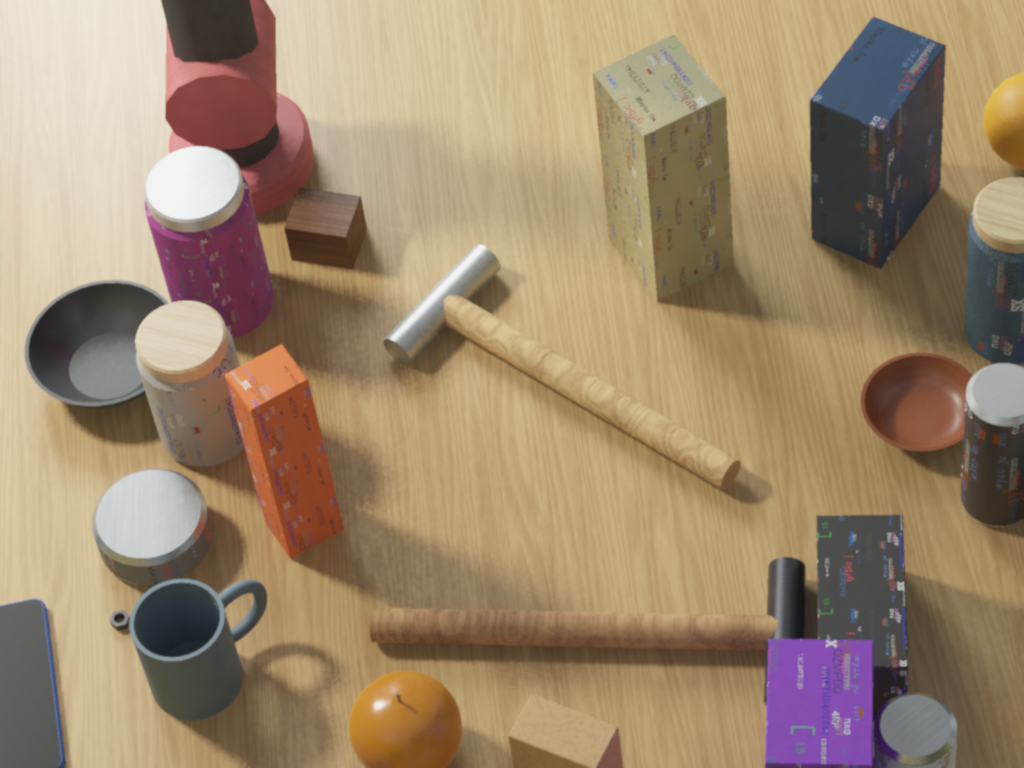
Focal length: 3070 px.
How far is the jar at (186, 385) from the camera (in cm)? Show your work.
Actual span ≈ 6.1 cm
Edge pixels: (147, 396), (224, 375)
Span in pixels = √((224 − 147)² + (396 − 375)²) = 80 px
Depth = focal length × actual span / span in pixels = 3070 × 6.1 / 80 = 234.1 cm
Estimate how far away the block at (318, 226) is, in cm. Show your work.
Actual span ≈ 6.3 cm
Edge pixels: (286, 222), (364, 234)
Span in pixels = √((364 − 286)² + (234 − 222)²) = 79 px
Depth = focal length × actual span / span in pixels = 3070 × 6.3 / 79 = 244.8 cm
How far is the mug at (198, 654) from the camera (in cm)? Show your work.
Actual span ≈ 10.1 cm
Edge pixels: (198, 581), (198, 719)
Span in pixels = 719 − 581 = 138 px
Depth = focal length × actual span / span in pixels = 3070 × 10.1 / 138 = 224.7 cm
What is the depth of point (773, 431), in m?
2.270
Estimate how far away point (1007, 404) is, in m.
2.103
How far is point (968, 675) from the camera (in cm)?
213.5
